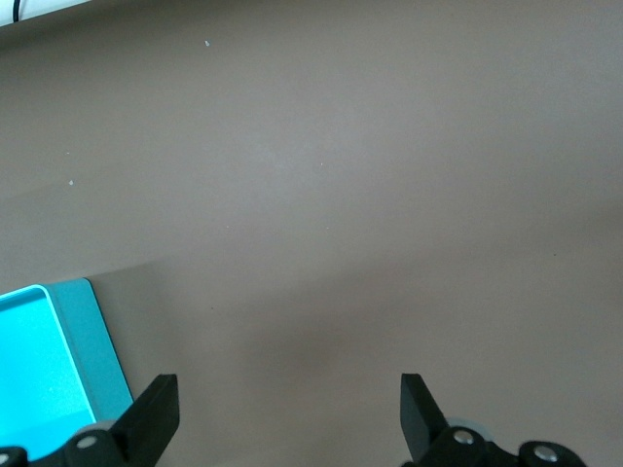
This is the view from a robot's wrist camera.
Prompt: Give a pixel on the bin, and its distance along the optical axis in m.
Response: column 92, row 336, 0.525 m

